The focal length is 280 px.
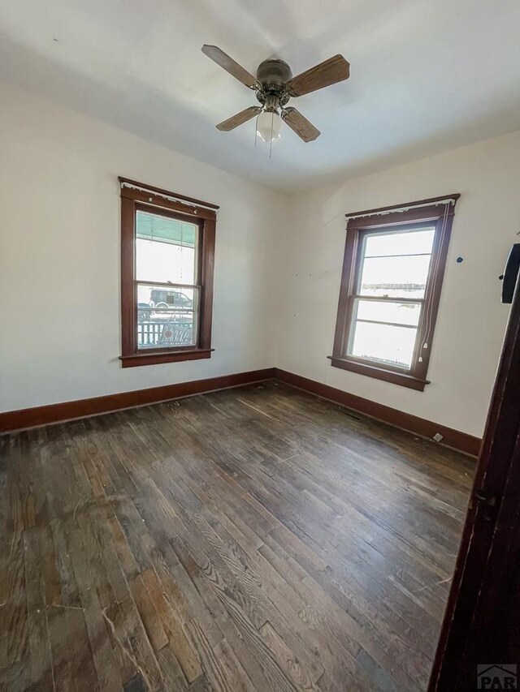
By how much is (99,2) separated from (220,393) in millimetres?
3365

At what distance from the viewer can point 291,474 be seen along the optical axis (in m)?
2.18

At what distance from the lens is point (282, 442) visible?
2637 millimetres

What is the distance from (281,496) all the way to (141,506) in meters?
0.90

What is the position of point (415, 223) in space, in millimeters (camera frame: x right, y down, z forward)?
(1598, -1260, 2908)

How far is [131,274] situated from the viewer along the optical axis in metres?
2.94

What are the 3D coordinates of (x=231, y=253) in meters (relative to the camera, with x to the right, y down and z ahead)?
(-0.37, -1.22, 3.73)

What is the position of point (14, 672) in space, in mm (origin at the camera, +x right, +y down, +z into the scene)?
(-847, 1126, 976)

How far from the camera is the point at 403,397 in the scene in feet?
10.0

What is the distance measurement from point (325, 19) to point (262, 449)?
2828 millimetres

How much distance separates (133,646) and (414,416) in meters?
2.86

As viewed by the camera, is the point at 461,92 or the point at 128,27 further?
the point at 461,92

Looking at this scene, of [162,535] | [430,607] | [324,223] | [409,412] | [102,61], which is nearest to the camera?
[430,607]

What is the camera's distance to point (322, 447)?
2598mm

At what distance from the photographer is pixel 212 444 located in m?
2.53

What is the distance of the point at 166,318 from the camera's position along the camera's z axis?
3350 millimetres

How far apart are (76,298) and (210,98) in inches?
80.1

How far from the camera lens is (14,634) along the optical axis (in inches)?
42.4

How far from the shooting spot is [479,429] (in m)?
2.56

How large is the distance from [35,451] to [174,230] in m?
2.50

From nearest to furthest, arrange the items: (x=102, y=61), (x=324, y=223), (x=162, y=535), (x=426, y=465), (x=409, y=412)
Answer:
1. (x=162, y=535)
2. (x=102, y=61)
3. (x=426, y=465)
4. (x=409, y=412)
5. (x=324, y=223)

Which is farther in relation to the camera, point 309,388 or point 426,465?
point 309,388

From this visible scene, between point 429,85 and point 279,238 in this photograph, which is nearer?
point 429,85
